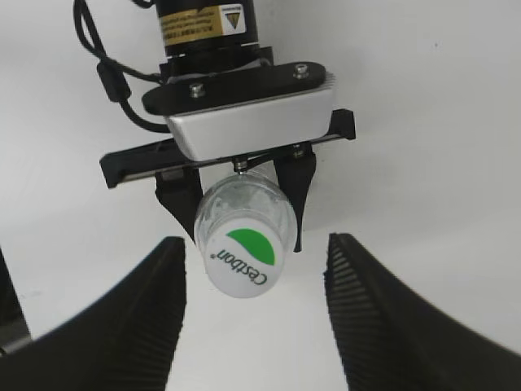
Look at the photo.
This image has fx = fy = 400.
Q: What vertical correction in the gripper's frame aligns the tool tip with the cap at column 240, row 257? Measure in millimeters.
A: 21 down
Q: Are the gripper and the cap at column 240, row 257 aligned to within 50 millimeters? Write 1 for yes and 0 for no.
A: 1
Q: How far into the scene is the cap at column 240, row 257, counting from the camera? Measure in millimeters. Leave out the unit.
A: 160
